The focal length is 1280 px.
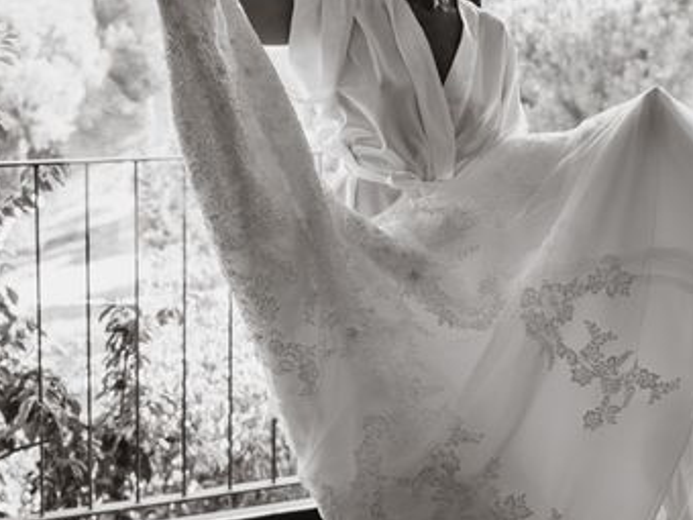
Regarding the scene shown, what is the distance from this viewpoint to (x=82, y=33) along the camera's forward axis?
3288mm

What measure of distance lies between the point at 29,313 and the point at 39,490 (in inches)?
18.8

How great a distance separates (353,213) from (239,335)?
1.67 m

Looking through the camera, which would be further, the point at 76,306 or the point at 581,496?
the point at 76,306

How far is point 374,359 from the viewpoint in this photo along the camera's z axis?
6.87 feet

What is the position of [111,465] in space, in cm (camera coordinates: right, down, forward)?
(-66, 57, 367)

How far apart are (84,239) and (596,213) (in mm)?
1783

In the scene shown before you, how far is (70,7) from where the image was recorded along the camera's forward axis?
327 cm

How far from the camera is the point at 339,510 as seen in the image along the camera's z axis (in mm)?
2071

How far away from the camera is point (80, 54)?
3.30m

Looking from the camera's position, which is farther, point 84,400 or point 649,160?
point 84,400

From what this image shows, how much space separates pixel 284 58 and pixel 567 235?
617 mm

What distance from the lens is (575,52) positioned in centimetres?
387

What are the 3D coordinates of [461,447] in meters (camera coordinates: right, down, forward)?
(0.19, 0.30, 2.08)

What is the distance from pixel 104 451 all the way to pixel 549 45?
175 cm

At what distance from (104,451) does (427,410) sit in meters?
1.78

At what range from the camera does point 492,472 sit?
2.08 m

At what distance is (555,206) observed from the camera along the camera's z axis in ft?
7.19

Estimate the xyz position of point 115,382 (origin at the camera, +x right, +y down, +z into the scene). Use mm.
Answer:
(-642, 338, 3624)

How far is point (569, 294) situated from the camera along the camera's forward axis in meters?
2.10

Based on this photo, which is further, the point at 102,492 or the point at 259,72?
the point at 102,492
